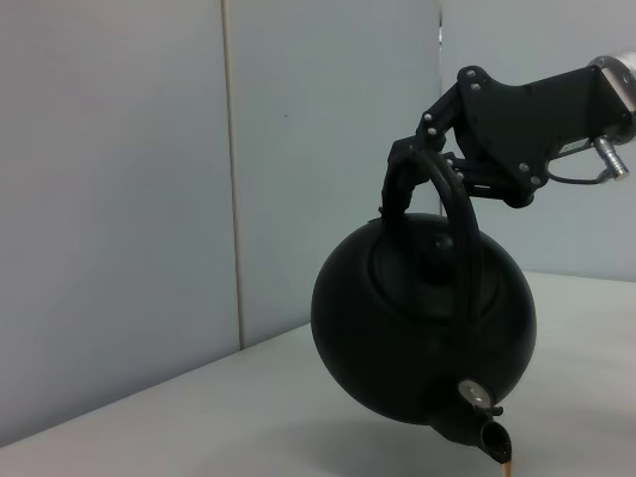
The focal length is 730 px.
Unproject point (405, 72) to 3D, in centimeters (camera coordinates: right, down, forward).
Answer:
(10.5, -19.8, 87.2)

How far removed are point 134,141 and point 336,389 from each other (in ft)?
0.805

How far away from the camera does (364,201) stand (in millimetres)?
825

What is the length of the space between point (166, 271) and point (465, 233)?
30.5 cm

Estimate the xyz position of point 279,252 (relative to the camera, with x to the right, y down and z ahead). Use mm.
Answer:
(-38, 14, 708)

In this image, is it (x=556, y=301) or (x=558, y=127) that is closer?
(x=558, y=127)

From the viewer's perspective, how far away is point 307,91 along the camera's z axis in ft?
2.357

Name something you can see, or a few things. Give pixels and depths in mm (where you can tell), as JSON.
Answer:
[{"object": "grey panelled wall", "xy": [106, 183], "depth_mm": 536}, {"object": "teapot", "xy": [422, 326], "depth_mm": 375}, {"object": "black hoop handle", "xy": [452, 225]}]

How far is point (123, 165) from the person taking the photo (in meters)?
0.546

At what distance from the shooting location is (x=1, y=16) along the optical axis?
0.458 meters

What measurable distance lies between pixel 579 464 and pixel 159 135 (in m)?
0.375

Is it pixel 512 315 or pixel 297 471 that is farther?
pixel 297 471

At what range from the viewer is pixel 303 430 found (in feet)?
1.615

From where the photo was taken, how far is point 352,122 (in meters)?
0.788

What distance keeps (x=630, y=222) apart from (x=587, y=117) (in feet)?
1.672

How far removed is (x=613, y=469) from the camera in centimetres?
42.7

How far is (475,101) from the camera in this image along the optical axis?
0.394 meters

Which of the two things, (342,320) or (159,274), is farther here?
(159,274)
